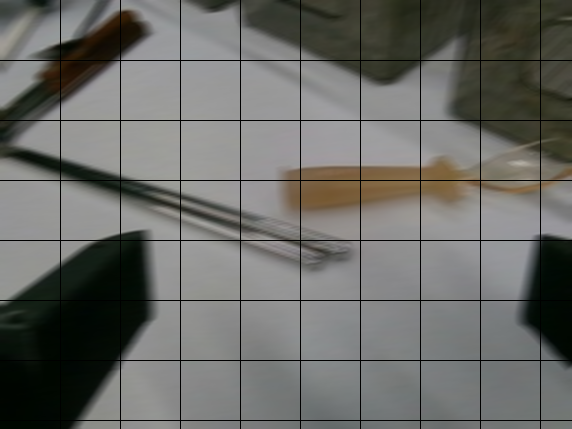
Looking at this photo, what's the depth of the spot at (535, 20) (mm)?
154
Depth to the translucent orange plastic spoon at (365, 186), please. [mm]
174
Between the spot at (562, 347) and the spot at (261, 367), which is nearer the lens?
spot at (562, 347)
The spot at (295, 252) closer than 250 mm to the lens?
yep
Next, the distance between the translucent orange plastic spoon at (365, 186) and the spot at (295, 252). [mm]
44
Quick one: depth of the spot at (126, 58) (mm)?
300
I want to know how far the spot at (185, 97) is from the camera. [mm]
255
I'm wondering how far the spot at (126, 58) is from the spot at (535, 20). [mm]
270
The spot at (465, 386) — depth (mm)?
126
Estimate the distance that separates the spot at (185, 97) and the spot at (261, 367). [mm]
185
